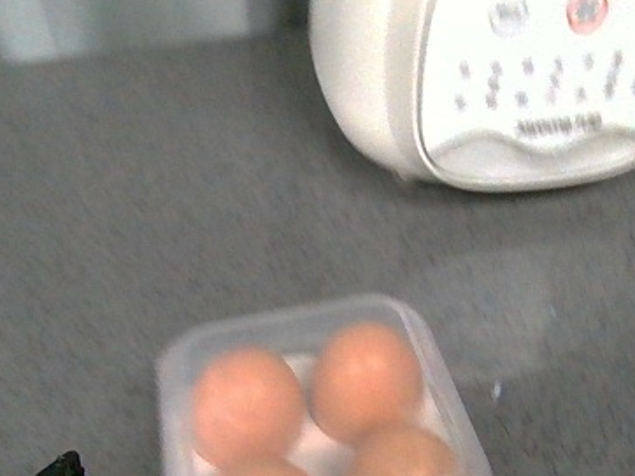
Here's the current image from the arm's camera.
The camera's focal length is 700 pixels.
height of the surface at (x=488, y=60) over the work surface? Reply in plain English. The surface at (x=488, y=60) is 0.09 m above the work surface.
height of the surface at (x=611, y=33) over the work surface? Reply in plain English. Measured up from the work surface, the surface at (x=611, y=33) is at 0.10 m.
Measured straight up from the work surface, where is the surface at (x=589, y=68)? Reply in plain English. Measured up from the work surface, the surface at (x=589, y=68) is at 0.08 m.
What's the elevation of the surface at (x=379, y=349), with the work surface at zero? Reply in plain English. Measured up from the work surface, the surface at (x=379, y=349) is at 0.06 m.
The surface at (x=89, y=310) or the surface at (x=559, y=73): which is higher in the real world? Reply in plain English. The one that's higher is the surface at (x=559, y=73).
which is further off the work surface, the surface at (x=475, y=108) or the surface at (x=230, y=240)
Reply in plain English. Of the surface at (x=475, y=108) and the surface at (x=230, y=240), the surface at (x=475, y=108) is higher.
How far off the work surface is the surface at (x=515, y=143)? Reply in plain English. Measured up from the work surface, the surface at (x=515, y=143) is at 0.05 m.
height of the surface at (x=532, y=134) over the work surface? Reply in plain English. Relative to the work surface, the height of the surface at (x=532, y=134) is 0.05 m.
